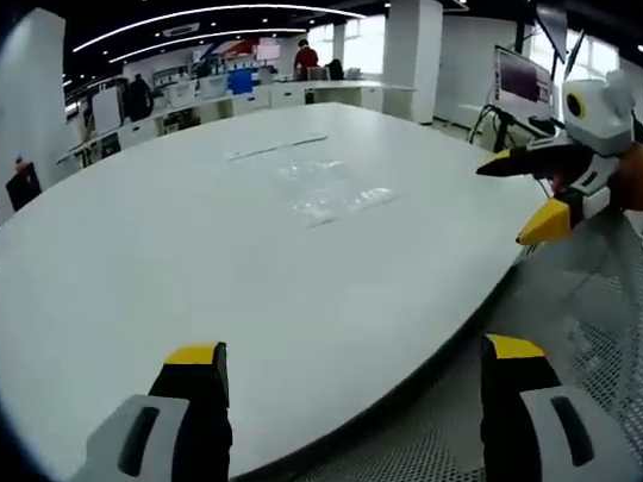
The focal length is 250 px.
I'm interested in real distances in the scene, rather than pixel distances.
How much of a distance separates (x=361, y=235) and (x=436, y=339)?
16.8 cm

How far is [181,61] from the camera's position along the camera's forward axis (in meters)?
4.810

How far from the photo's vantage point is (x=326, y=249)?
1.008ft

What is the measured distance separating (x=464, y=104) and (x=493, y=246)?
16.052 feet

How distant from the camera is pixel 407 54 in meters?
3.159

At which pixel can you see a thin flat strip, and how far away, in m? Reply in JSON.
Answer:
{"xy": [275, 146], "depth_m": 0.625}

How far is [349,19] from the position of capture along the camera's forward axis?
445.0cm

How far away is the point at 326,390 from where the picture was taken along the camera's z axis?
17.4 cm

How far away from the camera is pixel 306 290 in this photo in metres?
0.257

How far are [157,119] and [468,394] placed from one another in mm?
2749

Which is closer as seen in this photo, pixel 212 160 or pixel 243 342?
pixel 243 342

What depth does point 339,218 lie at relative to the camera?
359 millimetres

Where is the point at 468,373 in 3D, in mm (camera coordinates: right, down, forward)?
(122, 118, 169)

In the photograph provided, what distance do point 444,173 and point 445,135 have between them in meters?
0.396

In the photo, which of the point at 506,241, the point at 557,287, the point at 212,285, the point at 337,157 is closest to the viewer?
the point at 557,287

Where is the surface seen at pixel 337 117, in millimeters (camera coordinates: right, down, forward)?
(55, -492, 919)

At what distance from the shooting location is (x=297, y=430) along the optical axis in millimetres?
148

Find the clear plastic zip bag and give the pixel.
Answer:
[335, 192]

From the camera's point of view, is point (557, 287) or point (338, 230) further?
point (338, 230)

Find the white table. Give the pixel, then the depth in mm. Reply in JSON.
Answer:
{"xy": [142, 262], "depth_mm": 288}
